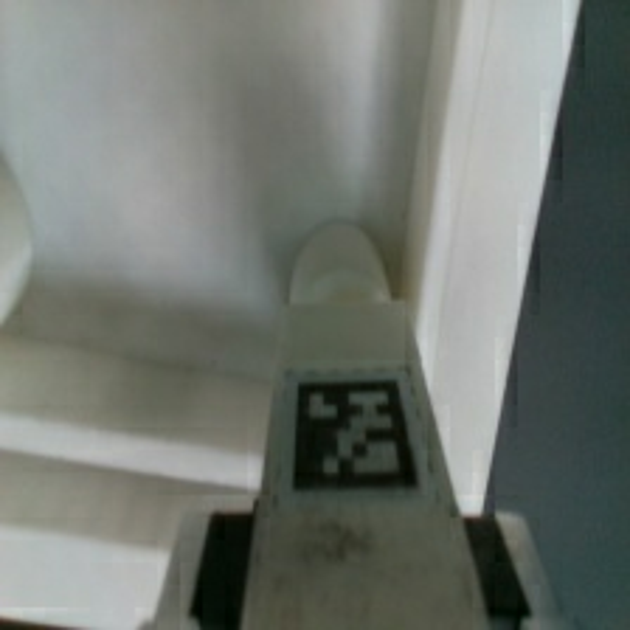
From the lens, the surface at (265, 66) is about 12.9 centimetres away.
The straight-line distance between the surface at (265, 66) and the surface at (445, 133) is 5.3 centimetres.
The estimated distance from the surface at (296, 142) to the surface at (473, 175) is 5.2 centimetres.
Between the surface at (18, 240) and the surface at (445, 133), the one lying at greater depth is the surface at (18, 240).
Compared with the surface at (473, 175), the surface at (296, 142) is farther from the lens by 2.2 centimetres.
